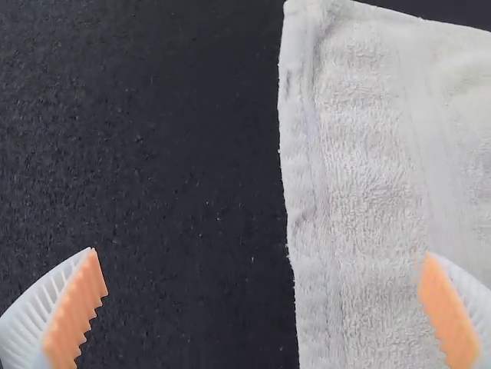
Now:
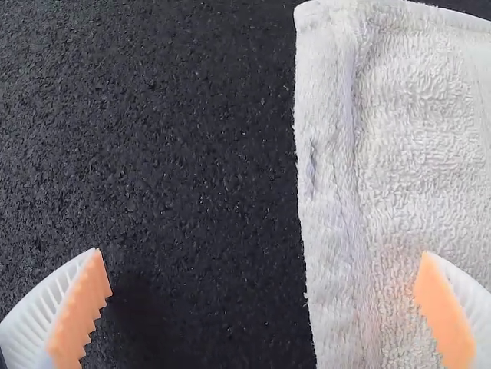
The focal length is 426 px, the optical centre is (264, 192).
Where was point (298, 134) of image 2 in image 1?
[280, 68]
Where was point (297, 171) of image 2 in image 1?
[279, 86]
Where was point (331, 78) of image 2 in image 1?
[302, 40]
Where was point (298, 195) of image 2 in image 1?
[279, 98]
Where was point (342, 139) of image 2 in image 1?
[306, 72]
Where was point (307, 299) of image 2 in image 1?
[282, 152]
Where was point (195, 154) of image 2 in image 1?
[220, 74]
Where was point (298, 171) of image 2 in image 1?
[280, 86]
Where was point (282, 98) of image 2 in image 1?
[273, 50]
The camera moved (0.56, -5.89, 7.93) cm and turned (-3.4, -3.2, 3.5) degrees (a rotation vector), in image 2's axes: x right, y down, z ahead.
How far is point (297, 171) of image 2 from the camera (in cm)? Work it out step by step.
In image 1: (279, 86)
Lens distortion: small
Corrected for the turn = (279, 86) rotated by (3.4, 3.2, -3.5) degrees = (296, 57)
Disparity in y = 57 - 171 = -114 px
Pixels from centre = 57 - 192 = -135 px
Depth = (focal length * move down - pixels from centre * move ahead) / disparity = (426 * (-5.89) - (-135) * 7.93) / (-114) = (-2509.14 - (-1070.55)) / (-114) = -1438.59 / (-114) = 12.6 cm
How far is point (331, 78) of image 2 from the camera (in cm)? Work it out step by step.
In image 1: (302, 40)
Lens distortion: too large to triangulate
Depth ≈ 12.5 cm
